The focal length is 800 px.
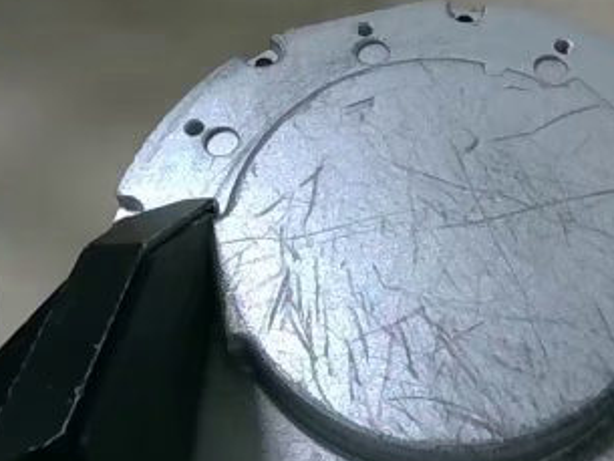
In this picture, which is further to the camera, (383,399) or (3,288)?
(3,288)

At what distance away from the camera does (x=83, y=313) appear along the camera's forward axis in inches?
2.86

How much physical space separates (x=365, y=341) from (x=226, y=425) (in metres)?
0.02

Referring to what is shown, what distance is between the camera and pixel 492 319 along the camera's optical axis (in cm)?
8.8

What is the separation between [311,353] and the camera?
8.8 cm

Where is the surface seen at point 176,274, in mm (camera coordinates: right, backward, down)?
(-14, -85, 5)

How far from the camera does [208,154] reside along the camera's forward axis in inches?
4.17

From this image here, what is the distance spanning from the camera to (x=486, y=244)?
0.305 feet

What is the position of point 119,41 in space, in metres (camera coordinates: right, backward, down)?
(-0.040, -0.168, -0.040)

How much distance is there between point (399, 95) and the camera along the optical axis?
4.08 inches

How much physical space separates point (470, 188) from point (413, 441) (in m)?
0.03

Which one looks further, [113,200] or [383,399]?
[113,200]

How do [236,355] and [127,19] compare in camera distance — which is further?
[127,19]

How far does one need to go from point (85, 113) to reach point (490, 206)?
9.5 centimetres

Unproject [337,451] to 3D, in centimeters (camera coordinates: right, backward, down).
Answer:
(0.3, -8.7, 2.3)

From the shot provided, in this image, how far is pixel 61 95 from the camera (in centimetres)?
16.4

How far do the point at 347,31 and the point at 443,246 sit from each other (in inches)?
1.49

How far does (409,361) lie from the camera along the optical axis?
0.284ft

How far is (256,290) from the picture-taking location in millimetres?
93
